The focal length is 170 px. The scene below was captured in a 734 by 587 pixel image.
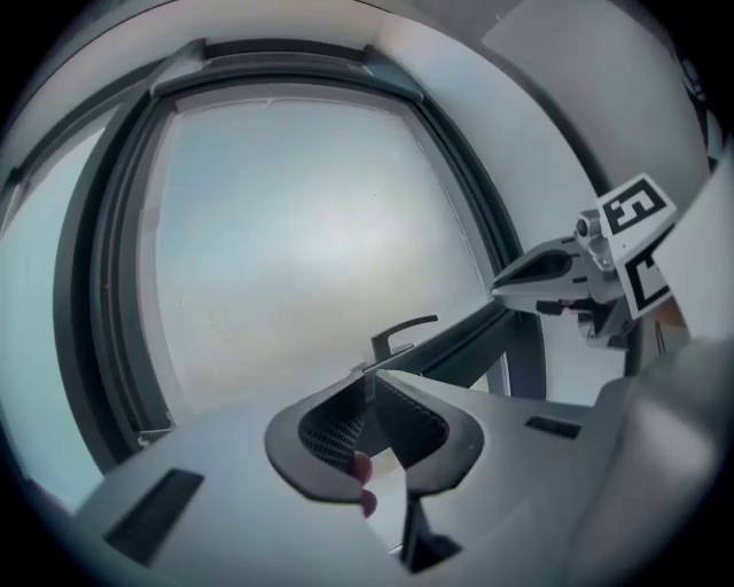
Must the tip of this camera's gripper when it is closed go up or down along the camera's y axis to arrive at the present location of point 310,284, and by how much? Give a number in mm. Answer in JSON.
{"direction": "up", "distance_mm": 62}

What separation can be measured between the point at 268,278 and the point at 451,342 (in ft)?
1.103

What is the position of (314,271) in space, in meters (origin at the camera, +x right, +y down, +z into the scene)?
(-0.093, -0.033, 0.291)

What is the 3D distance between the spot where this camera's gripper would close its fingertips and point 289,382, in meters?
0.210

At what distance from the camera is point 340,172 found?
34.9 cm

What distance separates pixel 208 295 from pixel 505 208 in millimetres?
715

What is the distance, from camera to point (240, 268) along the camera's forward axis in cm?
24.5

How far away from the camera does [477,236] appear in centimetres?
43.2

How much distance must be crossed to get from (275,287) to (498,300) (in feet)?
0.996

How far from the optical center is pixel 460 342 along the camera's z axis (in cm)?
30.2

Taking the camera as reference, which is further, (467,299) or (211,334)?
(467,299)

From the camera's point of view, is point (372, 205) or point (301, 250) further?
point (372, 205)

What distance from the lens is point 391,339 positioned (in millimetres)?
301

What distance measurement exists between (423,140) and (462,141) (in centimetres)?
13.3

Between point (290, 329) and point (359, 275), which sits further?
point (359, 275)

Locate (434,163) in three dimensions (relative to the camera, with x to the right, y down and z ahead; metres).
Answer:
(0.213, -0.413, 0.470)

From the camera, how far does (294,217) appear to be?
0.293 metres

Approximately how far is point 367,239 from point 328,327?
7.39 inches

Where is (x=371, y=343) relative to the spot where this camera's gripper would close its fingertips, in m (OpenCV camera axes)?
(-0.003, 0.042, 0.193)

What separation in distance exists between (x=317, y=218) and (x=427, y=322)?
304mm

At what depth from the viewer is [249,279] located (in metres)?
0.248

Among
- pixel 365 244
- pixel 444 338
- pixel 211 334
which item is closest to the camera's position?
pixel 211 334

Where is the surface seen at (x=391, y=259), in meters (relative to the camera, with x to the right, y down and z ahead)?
(0.048, -0.064, 0.354)

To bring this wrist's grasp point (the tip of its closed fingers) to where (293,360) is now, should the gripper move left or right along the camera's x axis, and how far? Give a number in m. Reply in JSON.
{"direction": "left", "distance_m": 0.128}

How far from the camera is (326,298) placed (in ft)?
0.952

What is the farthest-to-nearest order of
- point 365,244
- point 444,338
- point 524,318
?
point 524,318
point 365,244
point 444,338

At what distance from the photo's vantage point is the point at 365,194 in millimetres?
362
